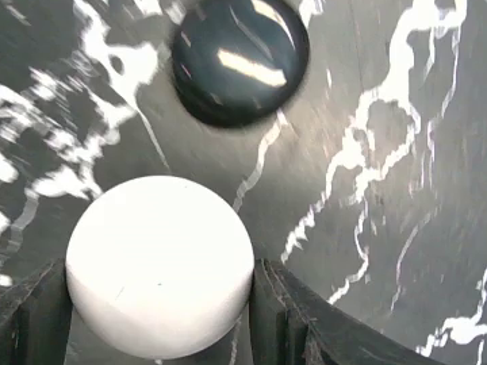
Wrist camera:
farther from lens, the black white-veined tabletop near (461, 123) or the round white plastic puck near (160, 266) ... the black white-veined tabletop
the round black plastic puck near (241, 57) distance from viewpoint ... 179mm
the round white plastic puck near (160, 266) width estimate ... 48mm
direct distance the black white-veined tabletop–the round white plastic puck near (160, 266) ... 135mm
